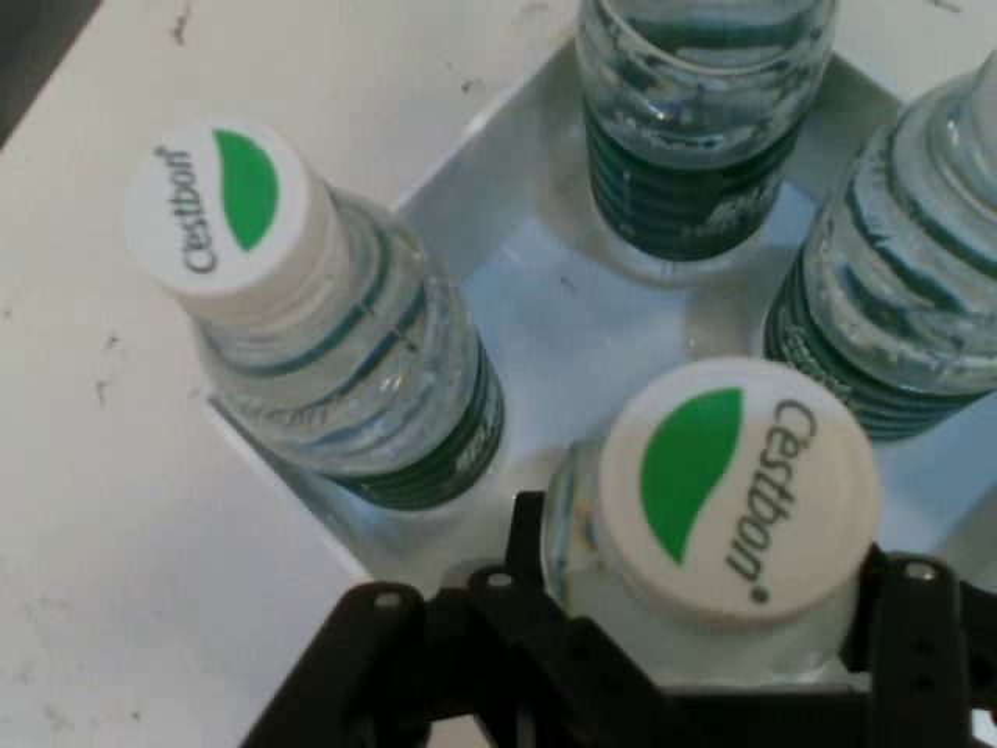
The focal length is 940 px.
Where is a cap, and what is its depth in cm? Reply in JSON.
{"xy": [739, 499], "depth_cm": 13.7}
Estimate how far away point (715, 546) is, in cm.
13.4
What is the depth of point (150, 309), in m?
0.367
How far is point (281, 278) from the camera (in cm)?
15.2
